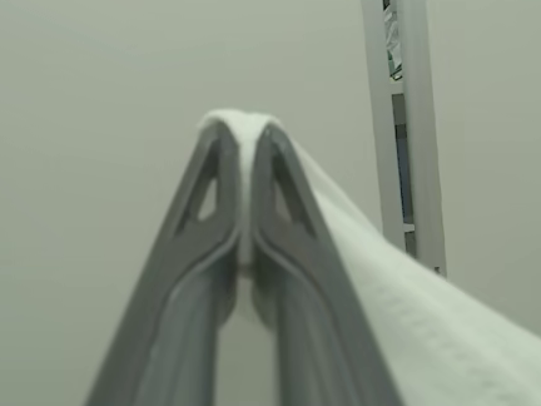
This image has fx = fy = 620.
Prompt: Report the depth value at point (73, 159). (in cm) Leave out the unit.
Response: 75.6

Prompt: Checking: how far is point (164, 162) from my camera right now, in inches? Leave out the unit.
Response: 30.7

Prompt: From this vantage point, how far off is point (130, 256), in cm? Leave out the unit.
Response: 79.0

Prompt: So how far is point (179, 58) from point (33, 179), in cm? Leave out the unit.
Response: 24.1

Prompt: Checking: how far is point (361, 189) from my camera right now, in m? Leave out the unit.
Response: 0.839

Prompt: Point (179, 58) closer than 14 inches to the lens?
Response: no

